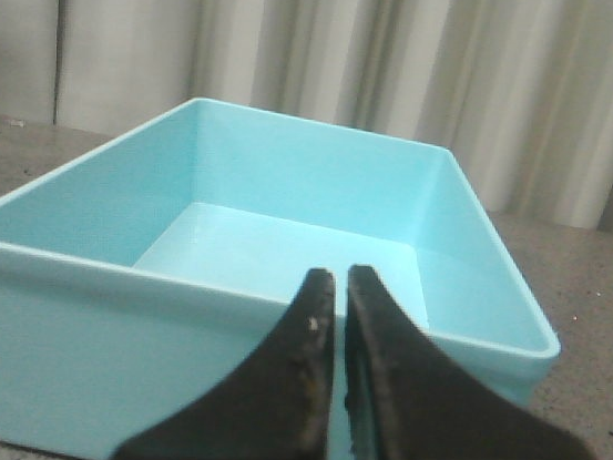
> State whether the blue box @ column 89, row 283 appears left or right of the gripper.
left
> What is the projected distance from the fingertips to the blue box along the approach direction?
8.7 centimetres
